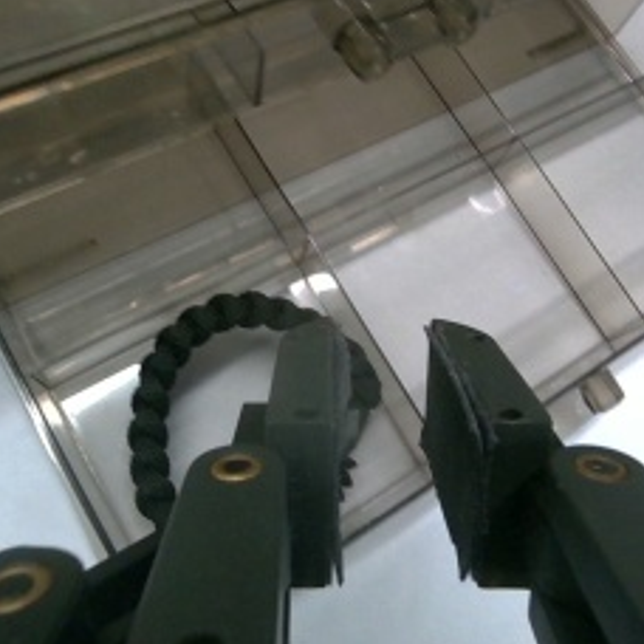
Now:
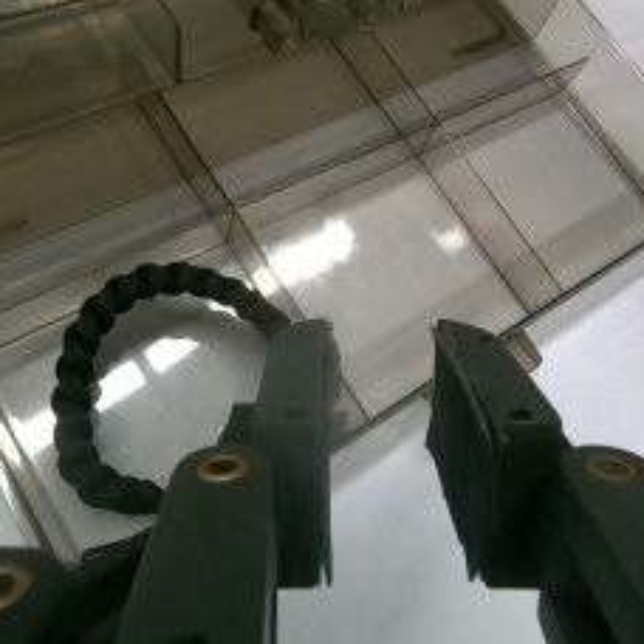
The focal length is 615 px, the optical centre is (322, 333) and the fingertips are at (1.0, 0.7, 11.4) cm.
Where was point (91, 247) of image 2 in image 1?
[162, 270]
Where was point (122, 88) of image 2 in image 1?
[198, 116]
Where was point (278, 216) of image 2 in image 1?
[349, 234]
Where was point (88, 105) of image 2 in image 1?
[162, 136]
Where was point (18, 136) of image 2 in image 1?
[92, 170]
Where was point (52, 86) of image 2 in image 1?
[128, 120]
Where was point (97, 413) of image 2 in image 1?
[173, 448]
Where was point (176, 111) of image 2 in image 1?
[244, 123]
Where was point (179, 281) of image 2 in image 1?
[256, 314]
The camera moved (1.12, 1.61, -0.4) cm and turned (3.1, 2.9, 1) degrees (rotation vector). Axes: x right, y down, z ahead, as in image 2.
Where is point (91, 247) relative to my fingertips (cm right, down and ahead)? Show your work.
In image 1: (162, 270)
Lens distortion: small
Without the rotation = (162, 270) rotated by (-3.1, -2.9, -1) degrees = (128, 306)
Parallax in y = 306 - 247 = 59 px
Pixels from centre = 306 - 333 = -27 px
Depth = (focal length * move down - pixels from centre * move ahead) / parallax = (615 * 1.61 - (-27) * (-0.4)) / 59 = (990.15 - 10.8) / 59 = 979.35 / 59 = 16.6 cm
Right of the camera = (x - centre x) * depth / focal length = (91 - 322) * 16.6 / 615 = -6.2 cm
Down from the camera = (y - centre y) * depth / focal length = (247 - 333) * 16.6 / 615 = -2.3 cm
Offset = (right, down, depth) - fingertips = (-6.2, -2.3, 16.6) - (1.0, 0.7, 11.4) = (-7.2, -3.0, 5.2) cm
Between the fingers? no
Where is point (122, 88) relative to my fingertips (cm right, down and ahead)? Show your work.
In image 1: (198, 116)
Lens distortion: small
Without the rotation = (198, 116) rotated by (-3.1, -2.9, -1) degrees = (164, 153)
Parallax in y = 153 - 88 = 65 px
Pixels from centre = 153 - 333 = -180 px
Depth = (focal length * move down - pixels from centre * move ahead) / parallax = (615 * 1.61 - (-180) * (-0.4)) / 65 = (990.15 - 72) / 65 = 918.15 / 65 = 14.1 cm
Right of the camera = (x - centre x) * depth / focal length = (122 - 322) * 14.1 / 615 = -4.6 cm
Down from the camera = (y - centre y) * depth / focal length = (88 - 333) * 14.1 / 615 = -5.6 cm
Offset = (right, down, depth) - fingertips = (-4.6, -5.6, 14.1) - (1.0, 0.7, 11.4) = (-5.6, -6.3, 2.7) cm
Between the fingers? no
